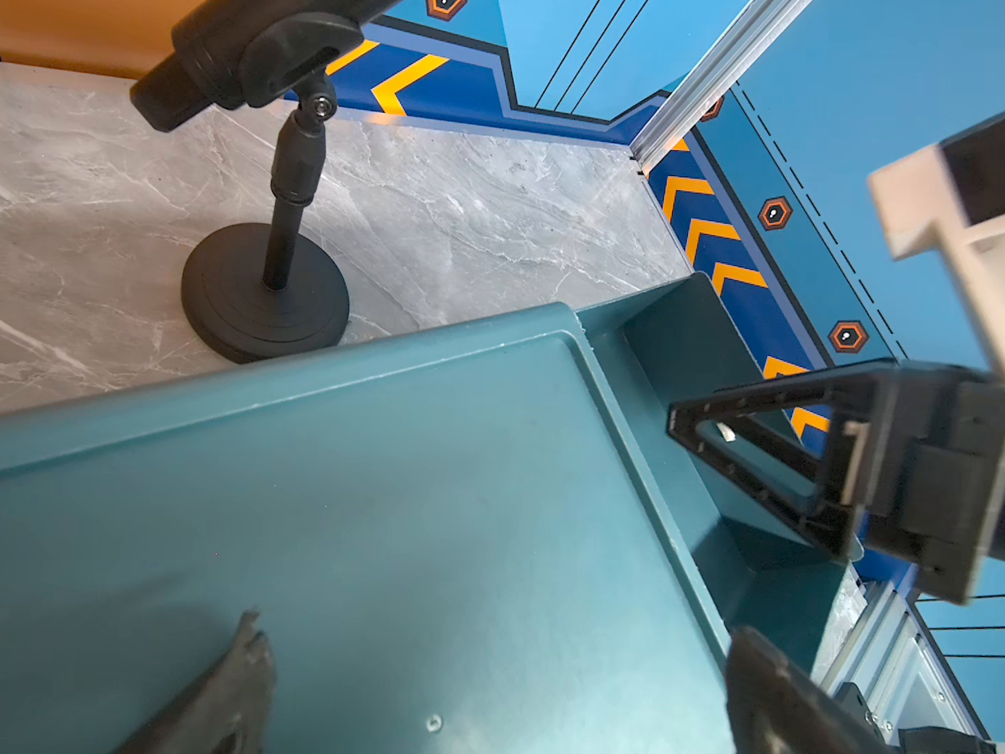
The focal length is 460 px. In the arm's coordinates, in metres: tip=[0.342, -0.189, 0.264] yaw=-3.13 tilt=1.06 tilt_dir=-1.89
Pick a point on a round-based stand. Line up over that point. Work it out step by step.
Round-based stand: at (252, 322)
Going straight down, the gripper lands at: (452, 656)
Error right in the picture ≈ -0.076 m
Error up in the picture ≈ 0.197 m
Picture right, in the arm's axes = (cos(yaw), sin(yaw)) = (cos(-3.13), sin(-3.13)) = (-1.000, -0.012)
Picture up, in the arm's axes = (-sin(yaw), cos(yaw)) = (0.012, -1.000)
Move = error right * picture right + error up * picture up = -0.076 * (-1.000, -0.012) + 0.197 * (0.012, -1.000) = (0.078, -0.196) m
Target = tip + move = (0.342, -0.189) + (0.078, -0.196) = (0.420, -0.385) m
Length of the move = sqrt(0.078^2 + (-0.196)^2) = 0.211 m
Lined up to begin with (within 0.02 m)? 0.211 >= 0.02, so no
